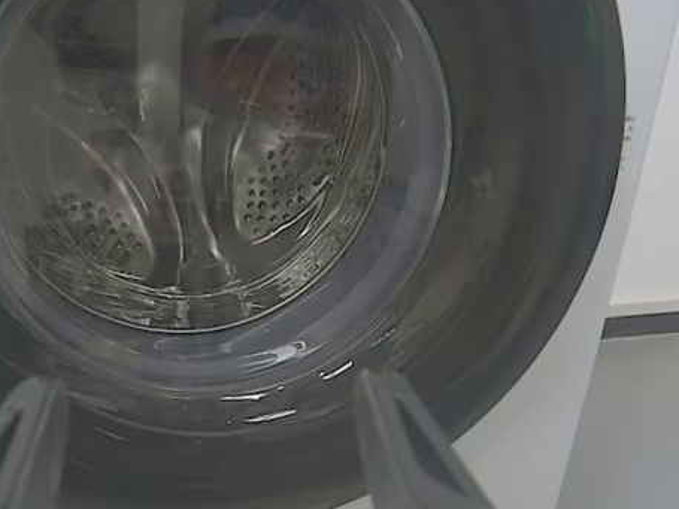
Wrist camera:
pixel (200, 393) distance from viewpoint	49.8 centimetres
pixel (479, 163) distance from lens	47.3 centimetres
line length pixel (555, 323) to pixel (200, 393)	24.6 centimetres
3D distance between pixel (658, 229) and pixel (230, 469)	105.8 centimetres
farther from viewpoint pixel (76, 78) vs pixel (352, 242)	pixel (352, 242)
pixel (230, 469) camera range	48.6 centimetres
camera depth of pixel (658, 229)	132.6 centimetres
